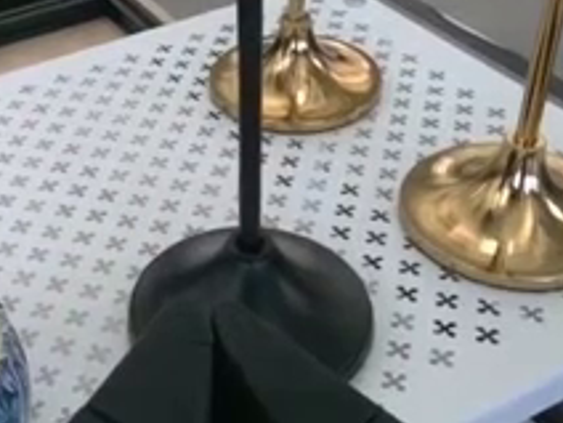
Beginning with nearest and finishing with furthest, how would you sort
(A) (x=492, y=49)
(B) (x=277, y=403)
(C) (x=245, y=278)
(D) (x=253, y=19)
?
(B) (x=277, y=403) < (D) (x=253, y=19) < (C) (x=245, y=278) < (A) (x=492, y=49)

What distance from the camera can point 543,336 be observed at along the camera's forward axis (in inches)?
9.98

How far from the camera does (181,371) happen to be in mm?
82

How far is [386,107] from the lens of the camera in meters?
0.337

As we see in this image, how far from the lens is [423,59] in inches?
14.34

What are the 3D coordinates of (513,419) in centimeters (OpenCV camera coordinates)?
(5.9, 5.4, 24.1)

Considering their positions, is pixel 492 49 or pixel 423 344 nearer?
pixel 423 344

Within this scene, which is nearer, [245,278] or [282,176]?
[245,278]

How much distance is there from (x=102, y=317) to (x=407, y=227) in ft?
0.325

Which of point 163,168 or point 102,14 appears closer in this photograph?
point 163,168

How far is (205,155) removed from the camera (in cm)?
31.3

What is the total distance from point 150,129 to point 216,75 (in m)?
0.040

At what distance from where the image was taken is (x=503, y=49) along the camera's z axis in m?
2.314

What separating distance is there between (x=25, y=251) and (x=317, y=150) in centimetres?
11.0

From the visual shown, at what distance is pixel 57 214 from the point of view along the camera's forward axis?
0.934ft

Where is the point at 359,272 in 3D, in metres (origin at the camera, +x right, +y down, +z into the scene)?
(0.022, 0.018, 0.270)

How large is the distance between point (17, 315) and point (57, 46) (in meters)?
0.467

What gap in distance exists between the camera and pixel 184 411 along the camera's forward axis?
0.074 m

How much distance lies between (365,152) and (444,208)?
0.158 feet

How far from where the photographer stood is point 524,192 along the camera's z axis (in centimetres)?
27.4

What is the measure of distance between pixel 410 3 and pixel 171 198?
7.588 feet

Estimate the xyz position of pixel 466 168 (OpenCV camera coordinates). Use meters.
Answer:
(0.057, -0.014, 0.288)

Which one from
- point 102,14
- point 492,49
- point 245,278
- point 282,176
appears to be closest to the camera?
point 245,278
